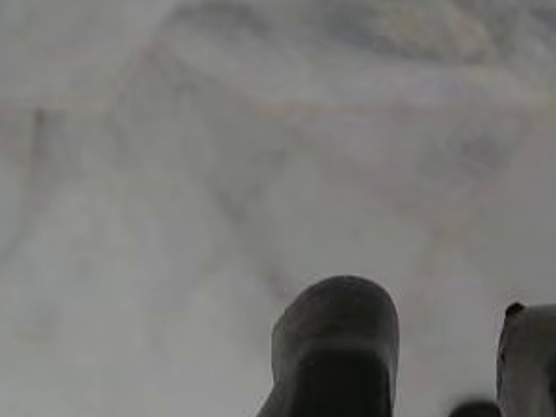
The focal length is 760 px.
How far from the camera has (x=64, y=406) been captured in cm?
66.9

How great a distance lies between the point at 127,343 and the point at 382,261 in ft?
0.765

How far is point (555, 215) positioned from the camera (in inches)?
24.53

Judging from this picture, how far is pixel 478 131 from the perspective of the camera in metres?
0.643

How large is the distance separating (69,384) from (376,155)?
333 millimetres

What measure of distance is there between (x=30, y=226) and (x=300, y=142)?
0.251 metres

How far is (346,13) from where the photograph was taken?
676mm

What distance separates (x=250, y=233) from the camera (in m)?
0.665

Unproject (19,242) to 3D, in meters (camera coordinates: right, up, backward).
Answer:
(-0.226, -0.032, -0.696)

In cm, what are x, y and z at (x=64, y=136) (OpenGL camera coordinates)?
(-18.9, 6.3, -70.4)

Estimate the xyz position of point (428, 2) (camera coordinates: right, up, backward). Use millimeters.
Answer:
(135, 184, -665)

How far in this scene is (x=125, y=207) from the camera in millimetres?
685

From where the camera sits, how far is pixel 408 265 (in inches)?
25.14

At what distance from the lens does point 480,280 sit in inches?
24.68

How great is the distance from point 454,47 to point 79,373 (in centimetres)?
43.6

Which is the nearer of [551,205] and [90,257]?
[551,205]

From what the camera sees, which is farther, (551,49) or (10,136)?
(10,136)

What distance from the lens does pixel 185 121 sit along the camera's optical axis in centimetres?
68.8

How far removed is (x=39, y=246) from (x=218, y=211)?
0.162m

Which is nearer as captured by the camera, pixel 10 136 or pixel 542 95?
pixel 542 95

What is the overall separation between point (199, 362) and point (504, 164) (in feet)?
1.037
